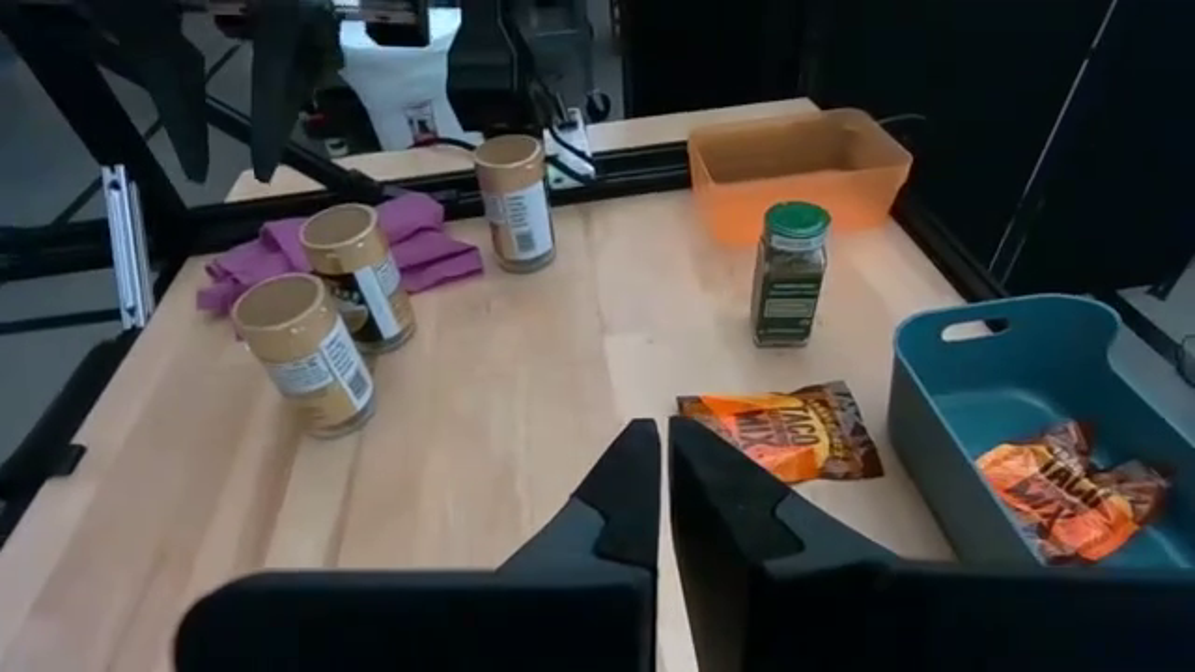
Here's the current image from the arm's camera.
1. Which way along the image's horizontal axis does the packet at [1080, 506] need to go to meet the orange bin at [818, 157]? Reply with left or right.
Left.
2. If the robot picked up the packet, which horizontal direction would it need to carry it to reach the dark-green jar?
Left.
3. If the gripper fingers can only open to 0.74 inches, is the dark-green jar too wide to fit between them?
Yes.
4. the spot where the dark-green jar at [790, 260] is: what camera-relative move (left/right, up/down, forward/back) gets the blue bin at [984, 389] there? I need it in inches.
Left 5.3 inches, up 3.5 inches, forward 0.1 inches.
5. The orange bin at [818, 157] stays put while the dark-green jar is moved to it. Is that move closer to the camera or farther from the camera?
Farther.
6. Is the orange bin at [818, 157] at a smaller or larger distance from the camera than the packet? Say closer or farther.
Farther.
7. Relative to the orange bin at [818, 157], is the packet up or down in the image?
Down.
